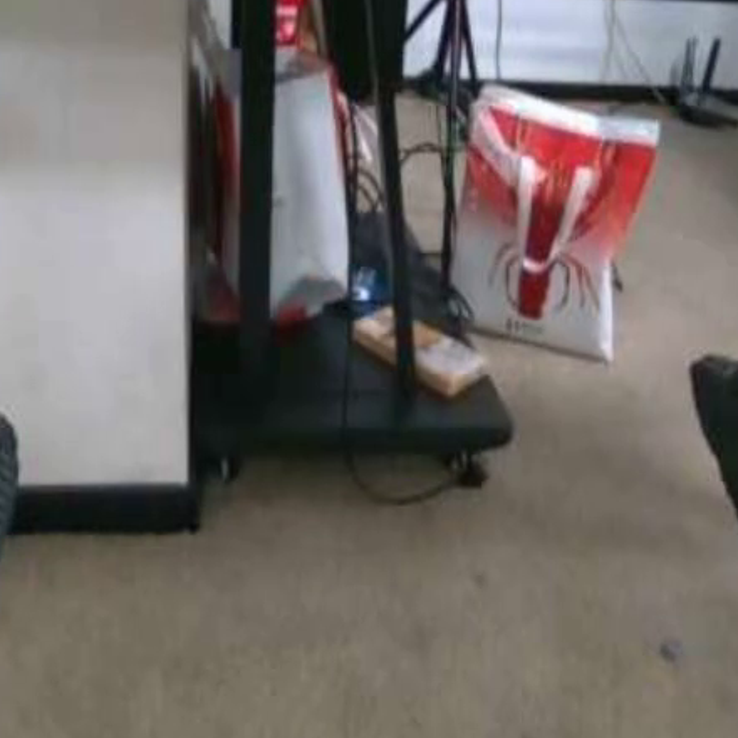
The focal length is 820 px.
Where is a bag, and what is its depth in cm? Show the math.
Location: (557, 176)
Edge pixels: (460, 205), (622, 238)
Size in pixels = √((622 - 460)² + (238 - 205)²) = 165 px
True size ≈ 25.9 cm
Depth = focal length × true size / size in pixels = 820 × 25.9 / 165 = 128.7 cm
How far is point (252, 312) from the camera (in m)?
1.014
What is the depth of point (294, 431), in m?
1.012
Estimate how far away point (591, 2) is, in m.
2.852
